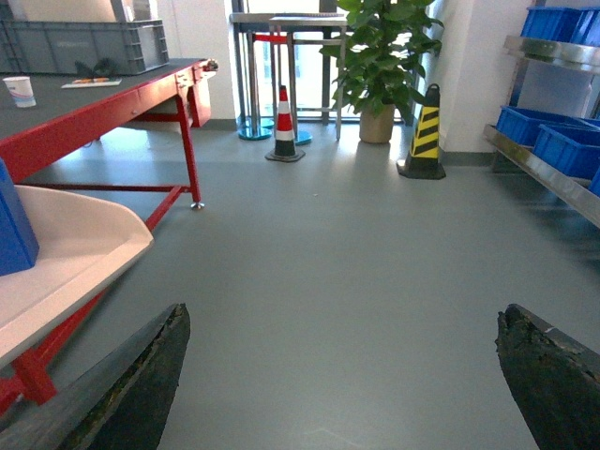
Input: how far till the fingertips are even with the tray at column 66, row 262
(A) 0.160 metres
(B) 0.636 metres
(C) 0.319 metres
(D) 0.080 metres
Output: A
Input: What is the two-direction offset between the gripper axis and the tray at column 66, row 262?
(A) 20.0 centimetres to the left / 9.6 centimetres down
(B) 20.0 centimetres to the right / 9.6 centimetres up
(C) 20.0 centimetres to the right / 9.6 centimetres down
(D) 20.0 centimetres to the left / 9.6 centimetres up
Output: A
